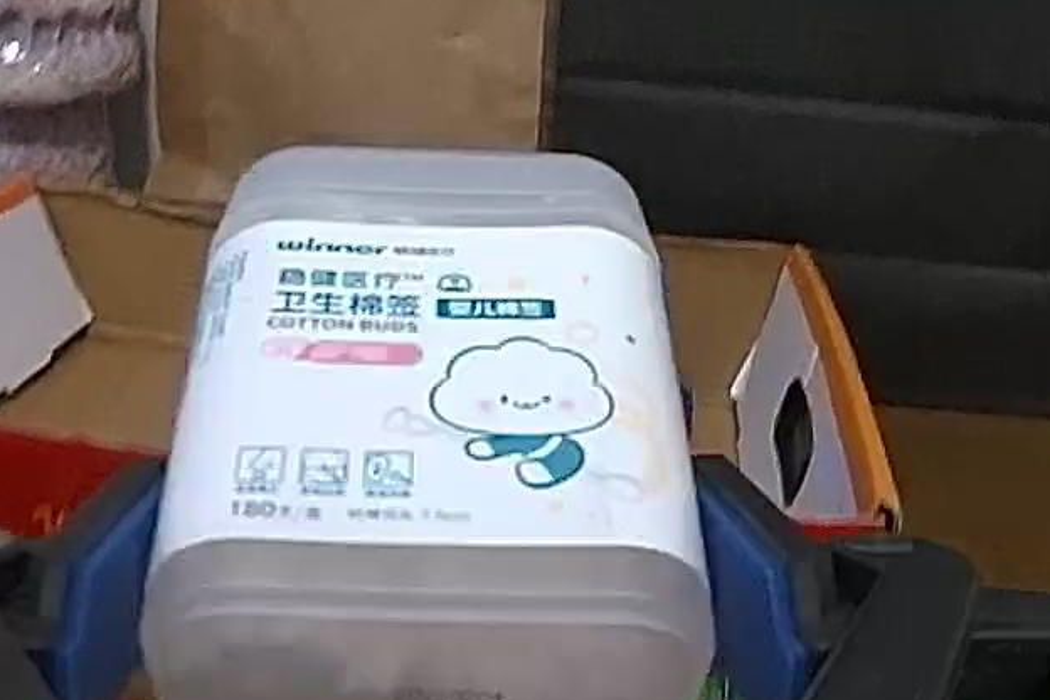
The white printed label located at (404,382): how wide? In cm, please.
5.5 cm wide.
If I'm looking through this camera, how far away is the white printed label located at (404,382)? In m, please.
Estimated at 0.135 m.
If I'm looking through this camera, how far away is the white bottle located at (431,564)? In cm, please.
Close to 11.5 cm.
